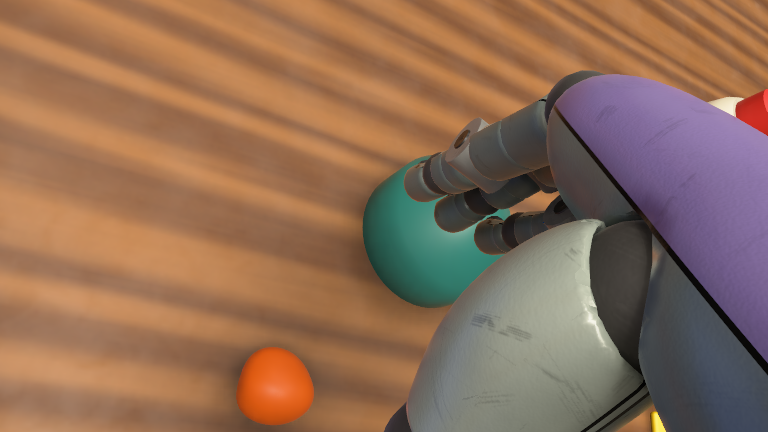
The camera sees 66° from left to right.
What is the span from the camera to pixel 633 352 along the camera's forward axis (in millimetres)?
78

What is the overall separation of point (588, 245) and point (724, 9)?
1.072m

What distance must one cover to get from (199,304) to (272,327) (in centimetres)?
5.5

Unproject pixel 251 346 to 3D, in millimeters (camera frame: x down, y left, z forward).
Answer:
(92, 93, 419)

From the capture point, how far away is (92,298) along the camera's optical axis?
0.378 m

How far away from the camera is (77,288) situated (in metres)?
0.375

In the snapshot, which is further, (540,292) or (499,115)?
(499,115)

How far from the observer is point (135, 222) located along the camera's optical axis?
405 mm

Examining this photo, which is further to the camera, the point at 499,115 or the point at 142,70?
the point at 499,115

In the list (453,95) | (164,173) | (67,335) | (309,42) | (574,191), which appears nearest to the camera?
(574,191)

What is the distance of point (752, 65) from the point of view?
948 mm

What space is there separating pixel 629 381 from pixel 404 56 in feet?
1.733

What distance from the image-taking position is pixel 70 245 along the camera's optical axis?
381 millimetres

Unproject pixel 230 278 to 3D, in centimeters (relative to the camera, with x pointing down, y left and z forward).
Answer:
(4.5, 11.0, 42.6)

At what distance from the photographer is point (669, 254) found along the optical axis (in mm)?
72

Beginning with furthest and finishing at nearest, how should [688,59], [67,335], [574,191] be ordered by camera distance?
[688,59] → [67,335] → [574,191]

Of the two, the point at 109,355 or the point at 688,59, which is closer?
the point at 109,355

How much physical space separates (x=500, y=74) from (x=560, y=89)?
531 millimetres

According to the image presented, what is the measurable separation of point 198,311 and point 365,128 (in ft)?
0.709

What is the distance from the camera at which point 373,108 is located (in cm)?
53.7

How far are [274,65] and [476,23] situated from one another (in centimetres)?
25.4

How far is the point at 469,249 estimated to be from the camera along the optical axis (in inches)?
17.61

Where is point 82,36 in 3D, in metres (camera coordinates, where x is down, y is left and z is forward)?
(-0.128, 0.215, 0.425)
